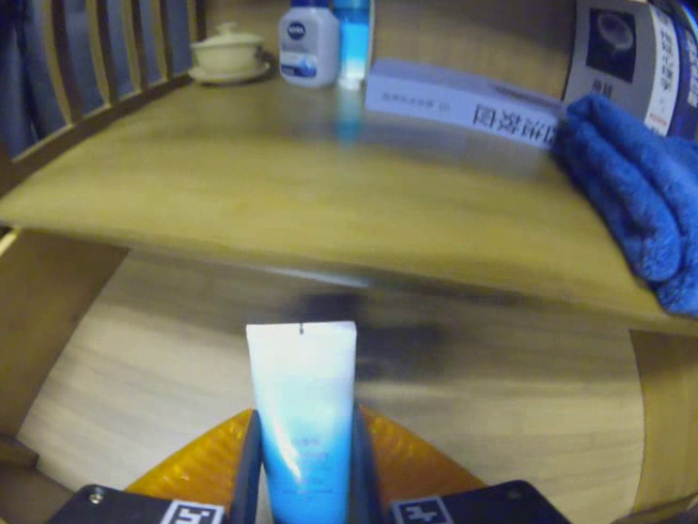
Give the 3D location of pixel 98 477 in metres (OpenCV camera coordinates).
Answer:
(-0.150, 0.152, 0.132)

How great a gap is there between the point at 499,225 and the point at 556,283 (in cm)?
4.0

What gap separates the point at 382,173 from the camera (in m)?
0.171

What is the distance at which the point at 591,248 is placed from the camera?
144 millimetres

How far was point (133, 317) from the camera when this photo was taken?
229mm

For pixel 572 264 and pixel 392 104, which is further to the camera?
pixel 392 104

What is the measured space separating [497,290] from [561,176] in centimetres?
14.6

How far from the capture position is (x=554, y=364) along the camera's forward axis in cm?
22.6

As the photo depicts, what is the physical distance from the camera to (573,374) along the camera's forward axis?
219 millimetres

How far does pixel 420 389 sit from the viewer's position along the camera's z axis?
0.207 m

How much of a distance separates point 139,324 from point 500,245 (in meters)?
0.245

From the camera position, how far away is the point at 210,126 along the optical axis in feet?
0.696

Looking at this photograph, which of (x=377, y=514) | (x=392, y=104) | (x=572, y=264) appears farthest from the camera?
(x=392, y=104)

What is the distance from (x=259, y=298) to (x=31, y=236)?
174 millimetres

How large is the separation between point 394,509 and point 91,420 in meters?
0.214

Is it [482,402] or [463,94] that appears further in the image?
[463,94]

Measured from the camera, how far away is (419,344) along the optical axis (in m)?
0.232

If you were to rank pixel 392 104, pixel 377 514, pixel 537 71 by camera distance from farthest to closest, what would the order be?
1. pixel 537 71
2. pixel 392 104
3. pixel 377 514

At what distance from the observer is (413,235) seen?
0.443 ft

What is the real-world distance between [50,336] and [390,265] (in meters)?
0.246

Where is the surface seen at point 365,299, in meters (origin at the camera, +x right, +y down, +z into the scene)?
(0.012, 0.032, 0.258)

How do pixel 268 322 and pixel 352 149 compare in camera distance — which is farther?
pixel 268 322

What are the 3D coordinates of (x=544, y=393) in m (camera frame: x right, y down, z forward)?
(0.145, 0.104, 0.207)
